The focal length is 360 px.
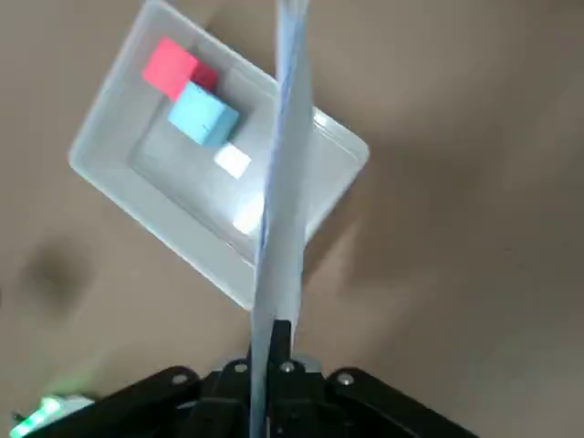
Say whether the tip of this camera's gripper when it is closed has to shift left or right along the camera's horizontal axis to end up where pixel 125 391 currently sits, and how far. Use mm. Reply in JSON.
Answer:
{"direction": "left", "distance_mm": 38}

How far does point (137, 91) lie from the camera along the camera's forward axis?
488 millimetres

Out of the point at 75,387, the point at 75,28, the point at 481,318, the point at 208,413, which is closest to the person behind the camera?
the point at 208,413

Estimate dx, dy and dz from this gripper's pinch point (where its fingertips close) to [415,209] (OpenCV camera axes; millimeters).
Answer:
(171, -70, 315)

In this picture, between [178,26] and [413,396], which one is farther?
[413,396]

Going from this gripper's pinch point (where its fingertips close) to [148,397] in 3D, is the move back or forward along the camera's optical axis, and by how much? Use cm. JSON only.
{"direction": "back", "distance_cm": 6.2}

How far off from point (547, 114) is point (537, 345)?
0.956 feet

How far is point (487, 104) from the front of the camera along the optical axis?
437mm

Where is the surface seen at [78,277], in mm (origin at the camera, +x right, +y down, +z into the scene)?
(-374, 94, 612)

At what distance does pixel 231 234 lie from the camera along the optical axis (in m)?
0.53

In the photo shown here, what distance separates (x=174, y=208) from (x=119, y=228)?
0.12m

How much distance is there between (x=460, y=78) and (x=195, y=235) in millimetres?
406

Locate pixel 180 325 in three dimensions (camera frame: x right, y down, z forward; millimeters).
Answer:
(-185, 165, 575)

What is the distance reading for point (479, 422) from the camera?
483mm

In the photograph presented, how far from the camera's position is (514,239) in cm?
44.7

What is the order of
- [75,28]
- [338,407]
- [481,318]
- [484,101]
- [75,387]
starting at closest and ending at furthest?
[338,407]
[484,101]
[481,318]
[75,28]
[75,387]

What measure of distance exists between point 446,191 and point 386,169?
3.24 inches

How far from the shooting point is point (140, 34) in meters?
0.43

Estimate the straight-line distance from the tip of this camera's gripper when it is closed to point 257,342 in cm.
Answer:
2.9

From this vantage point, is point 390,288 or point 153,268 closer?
point 390,288

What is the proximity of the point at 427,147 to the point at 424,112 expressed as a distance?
0.146 feet

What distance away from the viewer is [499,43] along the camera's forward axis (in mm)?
427

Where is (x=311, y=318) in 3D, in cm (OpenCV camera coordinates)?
(2.6, 13.8, 52.1)

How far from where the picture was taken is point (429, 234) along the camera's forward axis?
1.543ft

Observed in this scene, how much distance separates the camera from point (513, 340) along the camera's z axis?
0.46 meters

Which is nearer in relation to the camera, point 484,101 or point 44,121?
point 484,101

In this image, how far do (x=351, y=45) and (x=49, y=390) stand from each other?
2.584 ft
